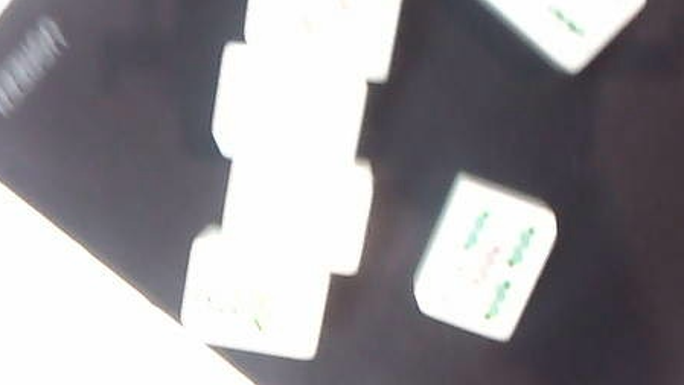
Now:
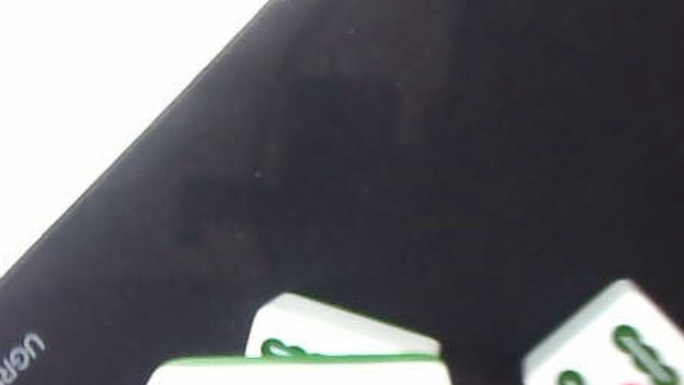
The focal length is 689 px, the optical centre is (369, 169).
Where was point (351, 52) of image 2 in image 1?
out of view
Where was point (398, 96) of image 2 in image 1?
out of view
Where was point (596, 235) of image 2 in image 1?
out of view
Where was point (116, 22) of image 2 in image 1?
out of view
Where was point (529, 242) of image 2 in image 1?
out of view
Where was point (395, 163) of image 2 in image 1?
out of view
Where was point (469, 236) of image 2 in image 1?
out of view
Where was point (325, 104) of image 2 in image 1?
out of view
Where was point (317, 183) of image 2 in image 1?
out of view
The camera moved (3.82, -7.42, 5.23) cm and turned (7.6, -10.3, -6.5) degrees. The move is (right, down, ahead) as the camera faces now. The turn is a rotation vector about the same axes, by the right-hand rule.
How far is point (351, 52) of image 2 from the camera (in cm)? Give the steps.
In image 1: out of view, so can't triangulate
Depth by eye ≈ 18.4 cm
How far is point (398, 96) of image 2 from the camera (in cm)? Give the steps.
In image 1: out of view, so can't triangulate
Depth by eye ≈ 18.1 cm
